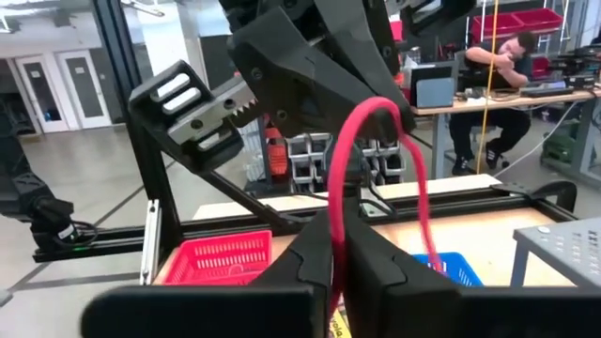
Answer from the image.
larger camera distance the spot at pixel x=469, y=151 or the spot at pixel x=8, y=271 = spot at pixel x=469, y=151
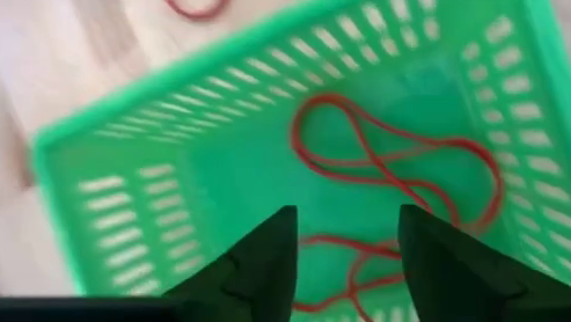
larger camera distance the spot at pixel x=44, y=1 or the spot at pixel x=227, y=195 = spot at pixel x=44, y=1
